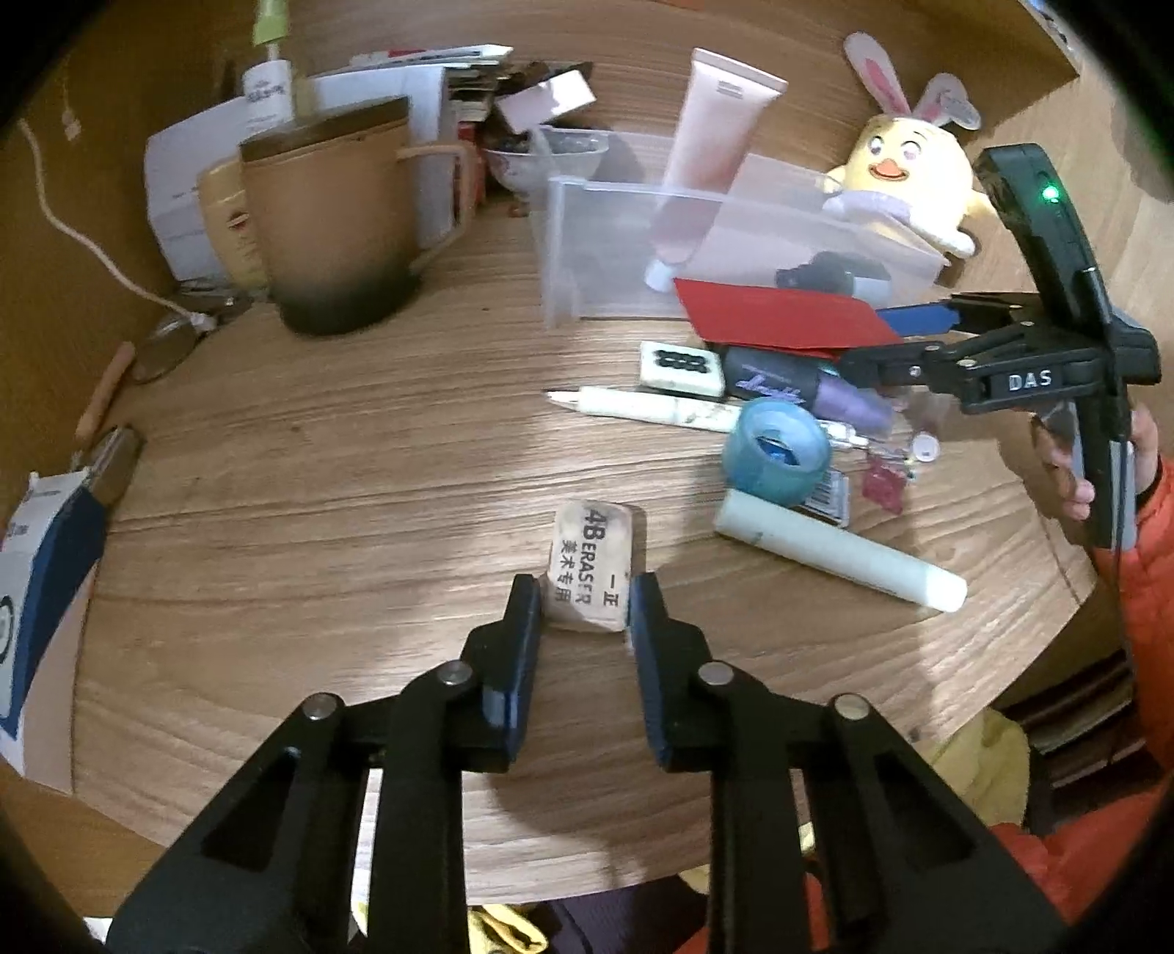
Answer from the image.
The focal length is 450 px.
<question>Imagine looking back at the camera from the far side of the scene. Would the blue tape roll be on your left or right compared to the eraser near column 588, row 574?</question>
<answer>left</answer>
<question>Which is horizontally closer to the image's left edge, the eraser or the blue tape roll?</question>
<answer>the eraser</answer>
